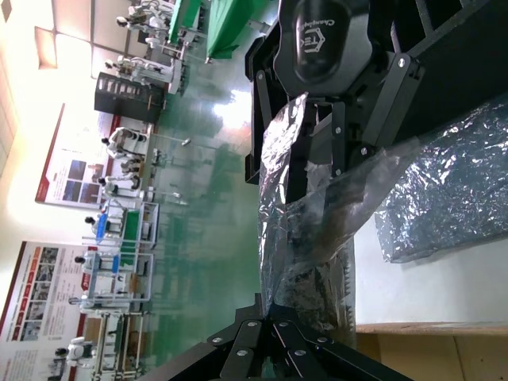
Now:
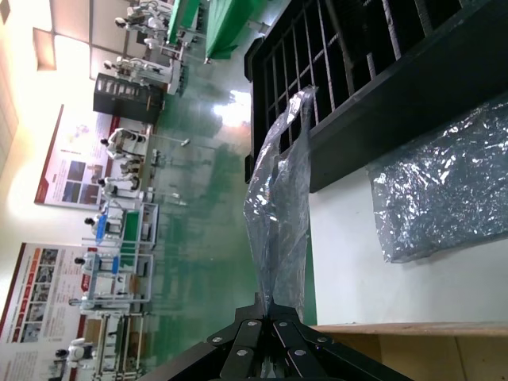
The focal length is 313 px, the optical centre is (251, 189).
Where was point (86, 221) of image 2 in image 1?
[87, 219]
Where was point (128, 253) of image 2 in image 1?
[129, 252]
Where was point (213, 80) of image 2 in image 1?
[213, 80]
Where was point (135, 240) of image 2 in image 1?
[135, 239]
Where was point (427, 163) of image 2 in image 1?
[427, 163]
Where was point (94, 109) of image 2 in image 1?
[95, 109]
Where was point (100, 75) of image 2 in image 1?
[101, 74]
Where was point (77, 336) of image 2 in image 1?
[77, 334]
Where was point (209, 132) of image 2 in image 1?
[209, 132]
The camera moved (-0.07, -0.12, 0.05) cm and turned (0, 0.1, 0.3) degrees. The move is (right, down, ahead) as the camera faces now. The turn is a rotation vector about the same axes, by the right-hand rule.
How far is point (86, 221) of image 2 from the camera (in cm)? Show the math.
Match in image 1: (87, 219)
Lens distortion: small
Corrected for the turn = (87, 219) rotated by (0, -0.1, -0.3) degrees = (86, 220)
Shift in y = 220 − 221 = -1 px, too small to triangulate
Estimated depth ≈ 657.1 cm
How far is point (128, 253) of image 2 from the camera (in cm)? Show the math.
Match in image 1: (129, 252)
Lens distortion: small
Corrected for the turn = (129, 252) rotated by (0, -0.1, -0.3) degrees = (129, 253)
Shift in x = 129 − 128 = 1 px, too small to triangulate
Estimated depth ≈ 626.9 cm
